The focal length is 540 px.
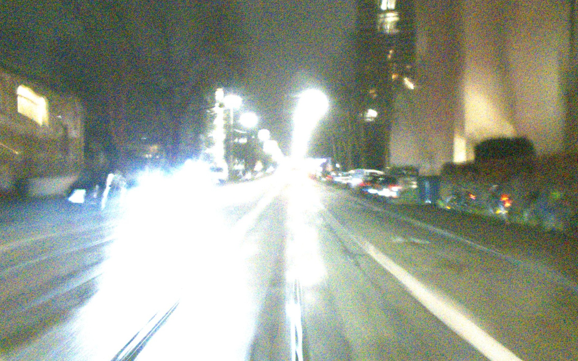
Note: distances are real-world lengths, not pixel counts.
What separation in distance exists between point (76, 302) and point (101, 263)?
257 cm

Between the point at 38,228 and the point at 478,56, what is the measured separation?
109ft

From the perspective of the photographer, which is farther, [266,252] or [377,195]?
[377,195]

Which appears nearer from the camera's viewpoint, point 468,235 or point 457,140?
point 468,235

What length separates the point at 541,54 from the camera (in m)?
30.3

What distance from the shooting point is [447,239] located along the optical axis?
41.2 feet

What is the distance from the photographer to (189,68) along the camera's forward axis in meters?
42.2

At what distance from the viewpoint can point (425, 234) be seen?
13.7 metres

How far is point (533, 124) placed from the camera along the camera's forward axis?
3063 centimetres

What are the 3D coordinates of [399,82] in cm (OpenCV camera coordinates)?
(793, -671, 3836)

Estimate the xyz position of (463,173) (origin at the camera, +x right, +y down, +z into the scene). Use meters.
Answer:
(6.94, -0.29, 21.15)

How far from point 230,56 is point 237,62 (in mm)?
1210

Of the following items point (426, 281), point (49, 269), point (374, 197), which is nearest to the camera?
point (426, 281)

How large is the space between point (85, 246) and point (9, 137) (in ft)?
101

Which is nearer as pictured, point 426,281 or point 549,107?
point 426,281

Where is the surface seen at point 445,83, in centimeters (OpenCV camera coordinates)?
(1538, -912, 5237)

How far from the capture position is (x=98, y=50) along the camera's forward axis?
28.9 m

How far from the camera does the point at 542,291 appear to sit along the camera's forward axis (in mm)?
7111

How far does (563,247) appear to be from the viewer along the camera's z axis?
10834 mm

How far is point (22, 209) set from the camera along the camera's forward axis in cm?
2026

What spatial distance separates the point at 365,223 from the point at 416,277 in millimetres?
8591

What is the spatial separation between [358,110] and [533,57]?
12083 mm

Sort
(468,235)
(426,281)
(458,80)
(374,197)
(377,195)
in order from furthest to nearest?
(458,80) → (374,197) → (377,195) → (468,235) → (426,281)
